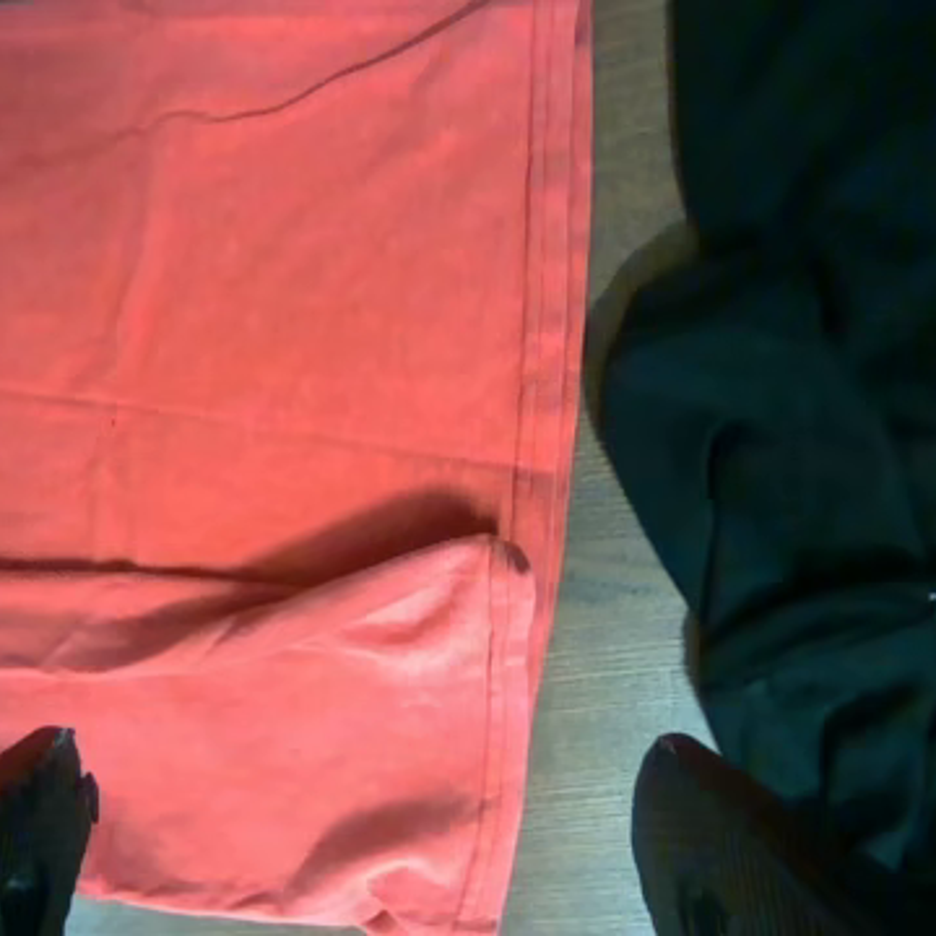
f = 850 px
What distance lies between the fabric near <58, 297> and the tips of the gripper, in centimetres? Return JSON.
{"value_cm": 27.7}

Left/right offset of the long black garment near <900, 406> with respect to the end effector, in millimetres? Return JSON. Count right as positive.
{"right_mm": 171}

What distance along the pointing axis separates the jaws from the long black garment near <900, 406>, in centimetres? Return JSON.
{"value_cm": 17.9}

